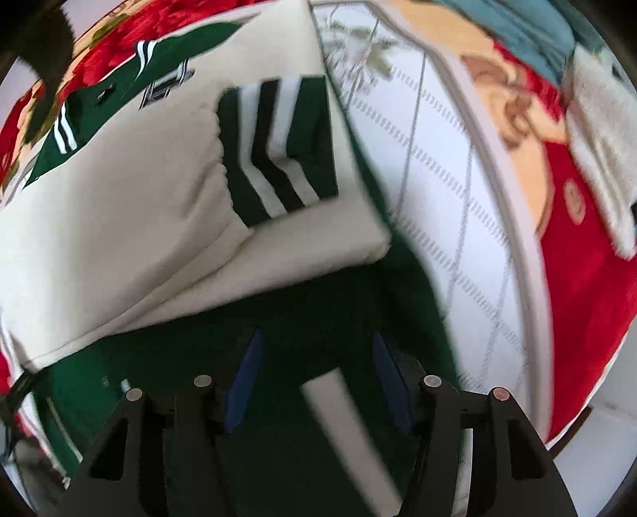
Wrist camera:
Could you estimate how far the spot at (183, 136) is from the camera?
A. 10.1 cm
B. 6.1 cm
A. 10.1 cm
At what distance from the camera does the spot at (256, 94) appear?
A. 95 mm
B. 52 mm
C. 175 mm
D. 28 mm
A. 95 mm
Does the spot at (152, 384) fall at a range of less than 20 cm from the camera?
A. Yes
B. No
A. Yes
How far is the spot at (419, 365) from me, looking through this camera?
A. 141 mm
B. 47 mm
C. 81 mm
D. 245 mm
C. 81 mm
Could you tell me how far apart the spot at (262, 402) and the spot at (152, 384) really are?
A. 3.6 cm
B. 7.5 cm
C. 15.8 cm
B. 7.5 cm
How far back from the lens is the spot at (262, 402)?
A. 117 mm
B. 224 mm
A. 117 mm
